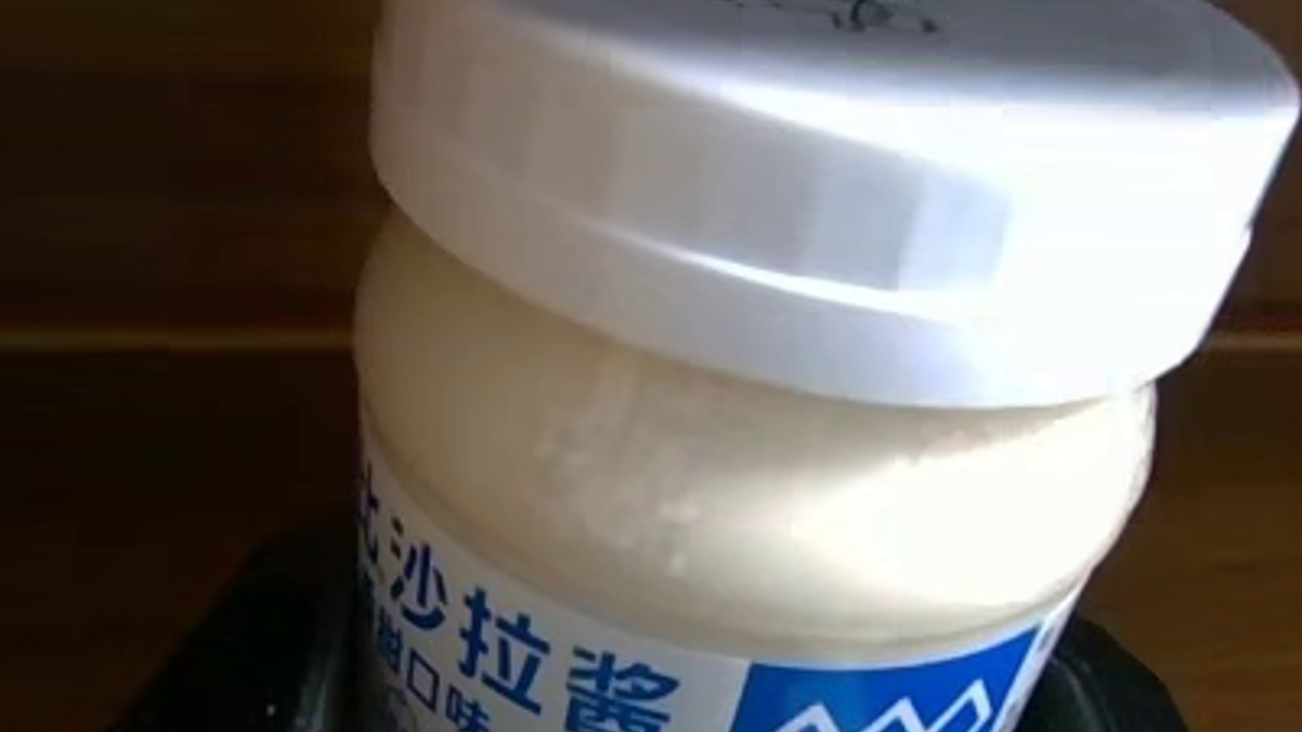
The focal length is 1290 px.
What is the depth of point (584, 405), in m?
0.07
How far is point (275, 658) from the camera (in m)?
0.08
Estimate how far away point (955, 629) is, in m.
0.07
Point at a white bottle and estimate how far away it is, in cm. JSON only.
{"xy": [821, 196], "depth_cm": 5.6}
